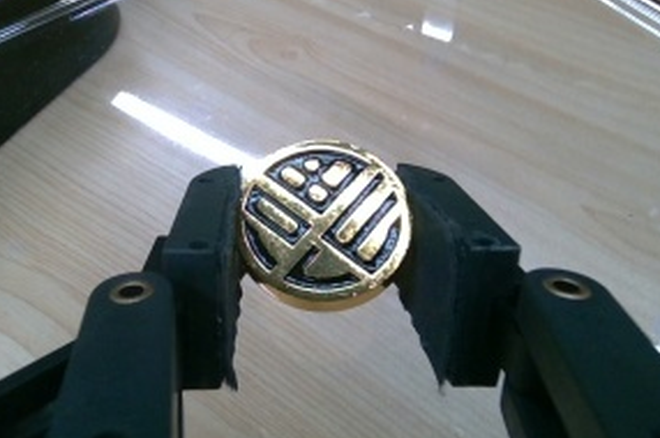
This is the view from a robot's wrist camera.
the round gold knob, width
0.027 meters.
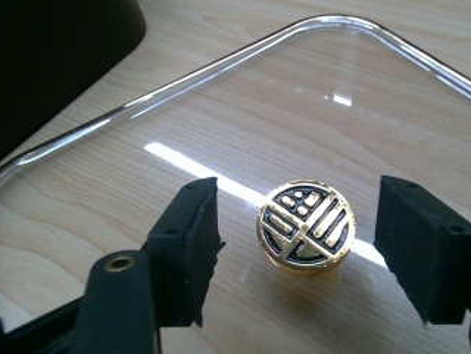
the small gold knob, width
0.033 meters.
